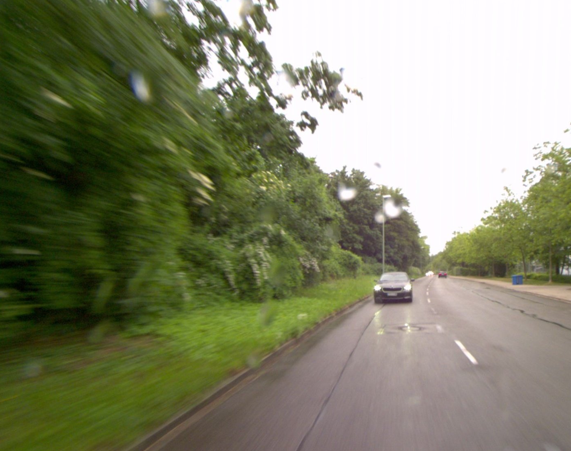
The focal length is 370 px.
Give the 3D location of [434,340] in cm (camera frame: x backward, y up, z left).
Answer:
(-805, -270, -354)

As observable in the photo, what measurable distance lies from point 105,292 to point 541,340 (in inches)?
350

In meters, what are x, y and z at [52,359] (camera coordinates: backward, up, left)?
(-5.89, -1.87, 3.04)

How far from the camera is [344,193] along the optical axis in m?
52.5

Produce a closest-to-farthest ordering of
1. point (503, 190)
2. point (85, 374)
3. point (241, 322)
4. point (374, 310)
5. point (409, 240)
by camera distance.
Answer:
point (85, 374) → point (241, 322) → point (374, 310) → point (503, 190) → point (409, 240)

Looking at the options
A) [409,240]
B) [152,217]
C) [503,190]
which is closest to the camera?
[152,217]

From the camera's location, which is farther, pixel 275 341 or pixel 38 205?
pixel 275 341

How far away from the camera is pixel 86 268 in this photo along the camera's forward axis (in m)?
5.82

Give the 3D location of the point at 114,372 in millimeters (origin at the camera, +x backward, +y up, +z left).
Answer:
(-5646, -2033, 2225)

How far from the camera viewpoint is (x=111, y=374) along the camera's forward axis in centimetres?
532

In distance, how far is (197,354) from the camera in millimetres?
6552

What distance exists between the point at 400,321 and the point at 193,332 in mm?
6491

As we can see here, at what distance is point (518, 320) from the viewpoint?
35.5 ft

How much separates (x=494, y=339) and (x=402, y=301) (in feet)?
36.3

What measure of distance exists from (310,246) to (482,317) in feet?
26.1

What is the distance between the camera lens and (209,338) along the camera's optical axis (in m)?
7.51

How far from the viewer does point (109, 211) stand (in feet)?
19.6

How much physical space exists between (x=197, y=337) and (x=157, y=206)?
2.58 m

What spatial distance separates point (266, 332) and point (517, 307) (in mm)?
12846

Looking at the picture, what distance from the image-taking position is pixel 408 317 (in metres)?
12.3

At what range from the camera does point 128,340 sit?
6.83 m

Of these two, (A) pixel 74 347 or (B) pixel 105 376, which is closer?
(B) pixel 105 376

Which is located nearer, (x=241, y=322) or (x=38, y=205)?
(x=38, y=205)
